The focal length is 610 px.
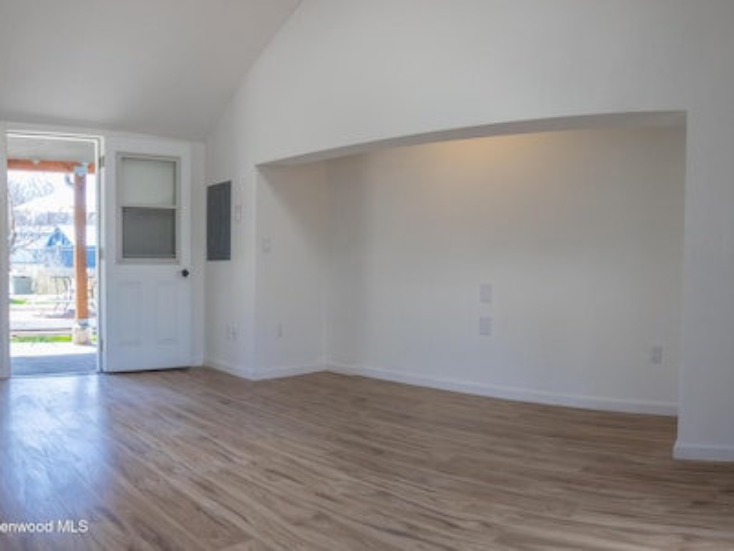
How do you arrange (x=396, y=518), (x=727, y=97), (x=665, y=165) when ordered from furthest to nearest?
(x=665, y=165) → (x=727, y=97) → (x=396, y=518)

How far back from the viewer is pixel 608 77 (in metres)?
3.20

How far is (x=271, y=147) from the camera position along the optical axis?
522cm

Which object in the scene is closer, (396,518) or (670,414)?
(396,518)

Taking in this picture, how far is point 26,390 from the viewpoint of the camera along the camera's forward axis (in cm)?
495

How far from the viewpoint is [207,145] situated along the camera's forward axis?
6.09 m

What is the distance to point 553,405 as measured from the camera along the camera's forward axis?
4.42 metres

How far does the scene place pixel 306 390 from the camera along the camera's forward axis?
16.3 feet

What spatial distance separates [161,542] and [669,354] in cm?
335

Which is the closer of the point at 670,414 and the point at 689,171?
the point at 689,171

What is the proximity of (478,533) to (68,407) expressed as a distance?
3.28m

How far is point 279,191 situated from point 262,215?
0.92 feet

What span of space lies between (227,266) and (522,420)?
306 centimetres

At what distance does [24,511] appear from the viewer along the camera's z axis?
8.27 feet

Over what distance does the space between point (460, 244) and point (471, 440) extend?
1.88m

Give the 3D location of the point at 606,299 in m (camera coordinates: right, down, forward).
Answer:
(1.69, 0.17, 4.27)

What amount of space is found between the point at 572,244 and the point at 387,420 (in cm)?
183

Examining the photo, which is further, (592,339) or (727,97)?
(592,339)

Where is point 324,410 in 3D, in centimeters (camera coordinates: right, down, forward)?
(-29, 94, 430)

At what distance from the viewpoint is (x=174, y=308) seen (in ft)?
19.6

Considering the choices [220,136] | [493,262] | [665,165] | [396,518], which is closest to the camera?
[396,518]

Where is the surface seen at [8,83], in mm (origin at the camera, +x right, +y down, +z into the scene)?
(-2853, -1533, 5024)

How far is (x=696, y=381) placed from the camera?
310cm
